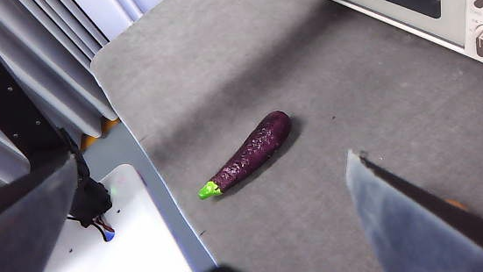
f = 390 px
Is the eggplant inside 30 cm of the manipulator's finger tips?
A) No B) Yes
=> A)
